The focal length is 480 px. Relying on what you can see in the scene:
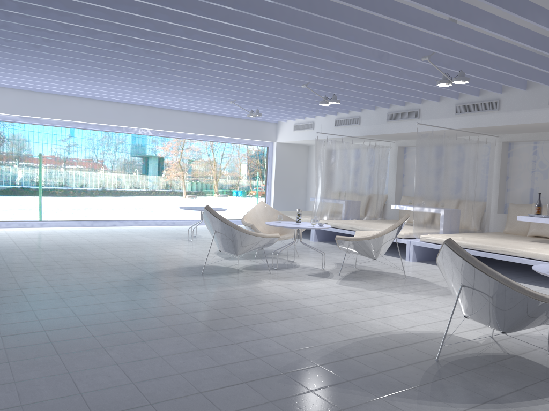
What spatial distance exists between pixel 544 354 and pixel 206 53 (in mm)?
4590

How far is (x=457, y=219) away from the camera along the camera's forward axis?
291 inches

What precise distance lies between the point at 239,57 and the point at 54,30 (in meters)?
1.96

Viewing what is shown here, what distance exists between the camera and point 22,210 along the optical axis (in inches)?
396

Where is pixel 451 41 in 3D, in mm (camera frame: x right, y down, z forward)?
(1839, -1711, 4950)

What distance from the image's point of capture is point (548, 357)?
3065 mm

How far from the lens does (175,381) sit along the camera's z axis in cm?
245

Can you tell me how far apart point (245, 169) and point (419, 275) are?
26.2 ft

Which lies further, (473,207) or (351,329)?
(473,207)

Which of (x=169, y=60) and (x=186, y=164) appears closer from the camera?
(x=169, y=60)

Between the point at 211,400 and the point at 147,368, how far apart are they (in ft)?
1.70

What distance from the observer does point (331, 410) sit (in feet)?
7.26

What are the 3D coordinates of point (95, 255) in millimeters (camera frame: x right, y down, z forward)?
(-2299, 638, 6113)

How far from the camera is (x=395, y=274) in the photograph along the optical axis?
575 centimetres

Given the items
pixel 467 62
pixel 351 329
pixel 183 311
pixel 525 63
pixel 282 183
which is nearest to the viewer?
pixel 351 329

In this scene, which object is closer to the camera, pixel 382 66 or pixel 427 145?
pixel 382 66

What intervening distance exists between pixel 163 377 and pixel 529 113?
6035mm

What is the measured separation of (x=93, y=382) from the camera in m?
2.39

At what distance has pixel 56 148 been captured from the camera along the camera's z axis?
10336mm

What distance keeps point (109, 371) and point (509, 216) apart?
6.86 m

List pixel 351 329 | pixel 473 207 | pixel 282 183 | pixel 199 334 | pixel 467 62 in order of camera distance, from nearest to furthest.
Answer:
pixel 199 334 < pixel 351 329 < pixel 467 62 < pixel 473 207 < pixel 282 183

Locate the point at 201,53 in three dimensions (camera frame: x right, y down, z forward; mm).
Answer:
(-869, -1804, 5643)

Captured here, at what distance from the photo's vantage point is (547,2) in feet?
16.5
